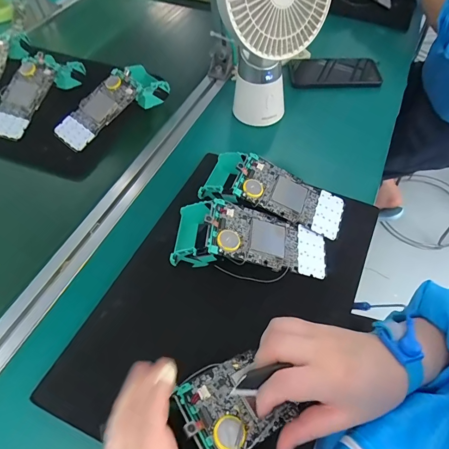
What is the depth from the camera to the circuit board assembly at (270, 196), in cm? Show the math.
Opposite edges: (212, 171), (342, 213)
True span across the line of sight ≈ 17.1 cm
Apparent span = √((342 − 212)² + (213 − 171)²) = 137 px
Focal length ≈ 340 px
Distance from the camera = focal length × true span / apparent span = 340 × 17.1 / 137 = 42.4 cm
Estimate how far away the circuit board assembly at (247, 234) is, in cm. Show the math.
Opposite edges: (178, 230), (325, 244)
True span across the line of sight ≈ 16.7 cm
Apparent span = √((325 − 178)² + (244 − 230)²) = 148 px
Distance from the camera = focal length × true span / apparent span = 340 × 16.7 / 148 = 38.4 cm
